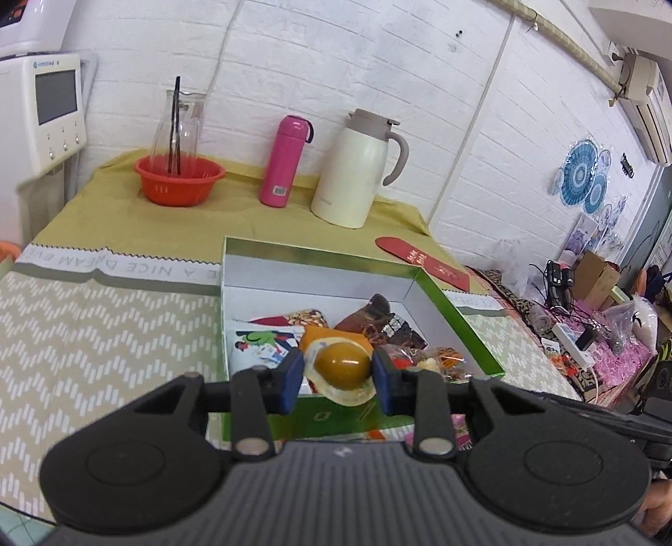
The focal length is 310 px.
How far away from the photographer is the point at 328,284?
414 millimetres

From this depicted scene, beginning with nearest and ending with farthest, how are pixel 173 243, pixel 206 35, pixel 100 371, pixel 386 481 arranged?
1. pixel 386 481
2. pixel 100 371
3. pixel 173 243
4. pixel 206 35

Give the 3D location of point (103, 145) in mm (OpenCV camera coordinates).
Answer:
(-543, -298, 494)

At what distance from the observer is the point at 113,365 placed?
0.21m

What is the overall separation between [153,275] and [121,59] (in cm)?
51.6

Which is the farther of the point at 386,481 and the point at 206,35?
the point at 206,35

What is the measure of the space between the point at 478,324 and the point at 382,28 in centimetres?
67.2

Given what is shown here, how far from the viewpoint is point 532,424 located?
6.0 cm

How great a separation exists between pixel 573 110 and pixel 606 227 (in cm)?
86.5

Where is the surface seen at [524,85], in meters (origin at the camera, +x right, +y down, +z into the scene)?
(0.553, -0.600, 0.716)

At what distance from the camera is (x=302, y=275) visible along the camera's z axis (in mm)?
393

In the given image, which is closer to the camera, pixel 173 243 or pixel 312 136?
pixel 173 243

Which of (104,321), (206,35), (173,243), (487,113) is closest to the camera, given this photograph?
(104,321)

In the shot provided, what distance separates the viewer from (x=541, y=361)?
48.0 centimetres

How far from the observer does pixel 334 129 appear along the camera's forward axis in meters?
0.67

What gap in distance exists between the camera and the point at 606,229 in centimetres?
130.8

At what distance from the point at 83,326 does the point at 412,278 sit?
43.0cm

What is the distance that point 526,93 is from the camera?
73.3 cm

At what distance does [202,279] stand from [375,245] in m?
0.39

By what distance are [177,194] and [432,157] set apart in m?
0.64

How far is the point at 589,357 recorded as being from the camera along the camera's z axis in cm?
72.8

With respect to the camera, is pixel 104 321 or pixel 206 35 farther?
pixel 206 35

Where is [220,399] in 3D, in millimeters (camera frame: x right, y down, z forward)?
(-41, 39, 91)
